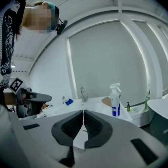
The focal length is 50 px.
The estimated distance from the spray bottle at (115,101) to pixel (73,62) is 45.9 inches.
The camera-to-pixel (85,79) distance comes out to 40.6 inches.
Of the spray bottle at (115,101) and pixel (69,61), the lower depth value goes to the spray bottle at (115,101).
